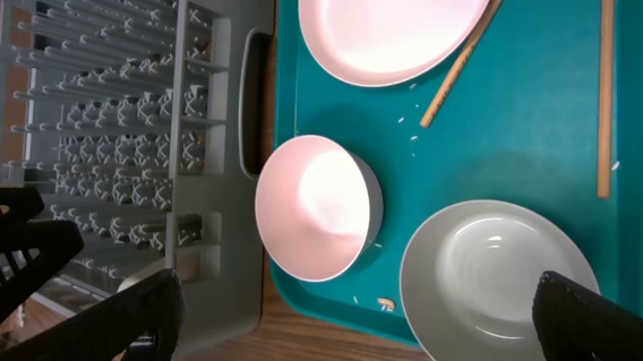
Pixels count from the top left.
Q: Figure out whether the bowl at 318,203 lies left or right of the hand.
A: Left.
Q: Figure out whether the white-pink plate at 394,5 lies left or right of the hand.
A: Right.
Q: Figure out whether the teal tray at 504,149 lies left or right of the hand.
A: Right.
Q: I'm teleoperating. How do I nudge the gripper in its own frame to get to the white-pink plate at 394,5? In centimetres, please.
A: 3.1 centimetres right; 5.8 centimetres up; 27.4 centimetres forward.
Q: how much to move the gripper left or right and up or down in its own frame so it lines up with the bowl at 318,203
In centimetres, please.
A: 3.8 centimetres left; 11.6 centimetres down.
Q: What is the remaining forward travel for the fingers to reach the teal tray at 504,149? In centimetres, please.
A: 17.6 centimetres.
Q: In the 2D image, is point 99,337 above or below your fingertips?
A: Below.
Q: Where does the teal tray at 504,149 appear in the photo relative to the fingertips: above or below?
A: Above.
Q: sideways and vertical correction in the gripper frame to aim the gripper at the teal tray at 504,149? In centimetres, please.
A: 10.7 centimetres right; 3.7 centimetres down.
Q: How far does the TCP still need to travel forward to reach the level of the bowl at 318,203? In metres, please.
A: 0.229 metres.
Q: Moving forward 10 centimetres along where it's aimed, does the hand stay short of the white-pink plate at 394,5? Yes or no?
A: Yes.
